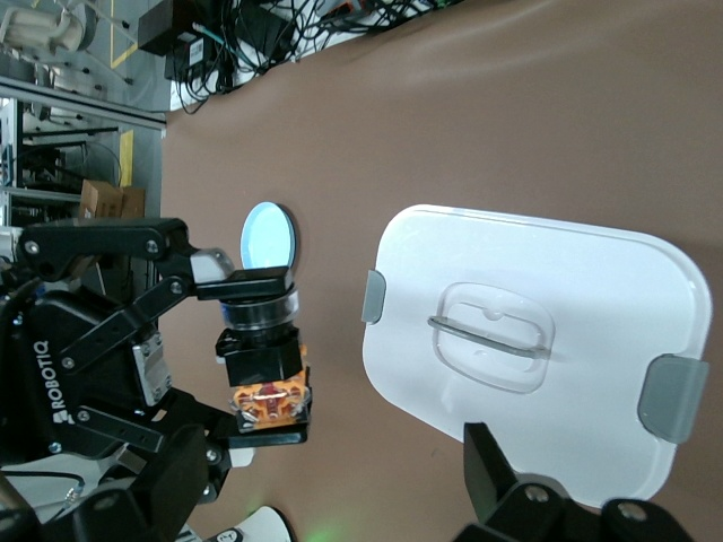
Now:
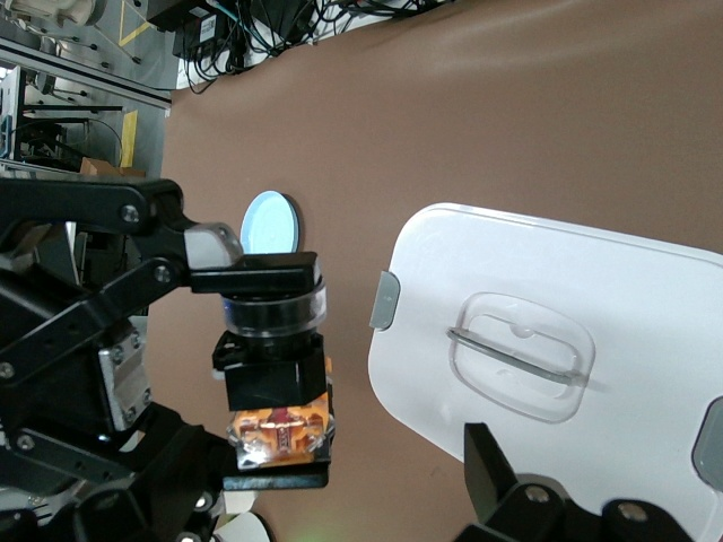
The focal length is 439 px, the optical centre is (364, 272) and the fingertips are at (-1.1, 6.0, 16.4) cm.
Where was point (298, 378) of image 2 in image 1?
[280, 360]
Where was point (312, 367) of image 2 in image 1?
[289, 351]
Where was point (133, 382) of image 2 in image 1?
[158, 370]
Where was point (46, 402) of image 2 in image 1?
[97, 386]
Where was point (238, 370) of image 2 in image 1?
[235, 356]
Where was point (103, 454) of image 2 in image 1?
[140, 422]
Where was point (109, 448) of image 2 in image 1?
[143, 419]
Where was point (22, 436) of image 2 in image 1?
[80, 411]
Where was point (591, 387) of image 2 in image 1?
[553, 359]
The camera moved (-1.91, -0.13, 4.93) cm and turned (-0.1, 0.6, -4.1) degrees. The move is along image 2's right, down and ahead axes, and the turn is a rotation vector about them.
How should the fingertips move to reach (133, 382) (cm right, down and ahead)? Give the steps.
In image 1: (158, 370)
Lens distortion: small
With the camera's turn undone = (158, 370) rotated by (0.1, -0.6, 4.1) degrees = (146, 354)
Parallax in y = 354 − 382 = -28 px
Pixels from centre = 354 − 272 = 82 px
Depth = (focal length × move down − pixels from centre × move ahead) ÷ parallax = (439 × (-0.13) − 82 × 4.93) ÷ (-28) = (-57.07 − 404.26) ÷ (-28) = -461.33 ÷ (-28) = 16.5 cm
Right of the camera = (x − centre x) × depth ÷ focal length = (133 − 364) × 16.5 ÷ 439 = -8.7 cm
Down from the camera = (y − centre y) × depth ÷ focal length = (382 − 272) × 16.5 ÷ 439 = 4.1 cm
From the fingertips = (right, down, depth) − fingertips = (-8.7, 4.1, 16.5) − (-1.1, 6.0, 16.4) = (-7.6, -1.9, 0.1) cm
Between the fingers? no
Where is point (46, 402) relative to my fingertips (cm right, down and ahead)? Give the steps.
In image 1: (97, 386)
Lens distortion: small
With the camera's turn undone = (97, 386) rotated by (0.1, -0.6, 4.1) degrees = (83, 366)
Parallax in x = 83 − 46 = 37 px
Pixels from centre = 83 − 364 = -281 px
Depth = (focal length × move right − pixels from centre × move ahead) ÷ parallax = (439 × (-1.91) − (-281) × 4.93) ÷ 37 = (-838.49 − (-1385.33)) ÷ 37 = 546.84 ÷ 37 = 14.8 cm
Right of the camera = (x − centre x) × depth ÷ focal length = (46 − 364) × 14.8 ÷ 439 = -10.7 cm
Down from the camera = (y − centre y) × depth ÷ focal length = (402 − 272) × 14.8 ÷ 439 = 4.4 cm
From the fingertips = (right, down, depth) − fingertips = (-10.7, 4.4, 14.8) − (-1.1, 6.0, 16.4) = (-9.6, -1.6, -1.6) cm
Between the fingers? no
